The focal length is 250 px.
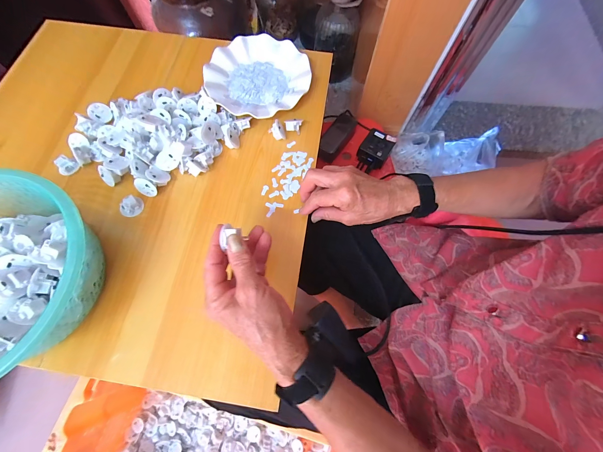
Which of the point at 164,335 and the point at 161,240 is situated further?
the point at 161,240

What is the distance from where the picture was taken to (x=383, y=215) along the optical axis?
332 mm

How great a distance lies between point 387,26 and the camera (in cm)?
60.0

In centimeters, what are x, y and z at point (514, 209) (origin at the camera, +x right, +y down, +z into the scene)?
(28.9, -2.2, 34.5)

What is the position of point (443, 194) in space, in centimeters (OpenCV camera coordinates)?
(18.7, -4.1, 33.5)

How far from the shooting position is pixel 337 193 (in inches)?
12.51

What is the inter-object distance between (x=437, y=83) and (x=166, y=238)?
865 mm

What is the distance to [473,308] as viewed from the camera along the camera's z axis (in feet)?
0.94

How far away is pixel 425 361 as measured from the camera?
0.35 metres

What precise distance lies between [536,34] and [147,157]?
5.723 feet

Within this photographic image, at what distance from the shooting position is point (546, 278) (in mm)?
262

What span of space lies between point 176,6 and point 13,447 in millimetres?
1516

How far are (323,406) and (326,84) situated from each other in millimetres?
497

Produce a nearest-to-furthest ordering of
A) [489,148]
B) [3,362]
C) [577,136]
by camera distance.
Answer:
[3,362] → [489,148] → [577,136]

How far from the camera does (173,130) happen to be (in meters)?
0.39

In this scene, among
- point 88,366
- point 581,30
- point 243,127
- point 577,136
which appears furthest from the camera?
point 581,30

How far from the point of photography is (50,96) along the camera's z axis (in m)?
0.50

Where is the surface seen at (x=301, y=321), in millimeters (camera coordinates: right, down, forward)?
(-1, 276, 732)

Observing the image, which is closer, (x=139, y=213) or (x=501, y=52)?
(x=139, y=213)

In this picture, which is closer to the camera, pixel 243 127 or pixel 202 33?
pixel 243 127

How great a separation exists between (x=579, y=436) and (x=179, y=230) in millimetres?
446

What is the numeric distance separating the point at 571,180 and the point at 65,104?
2.724ft

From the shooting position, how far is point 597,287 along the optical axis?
0.716ft
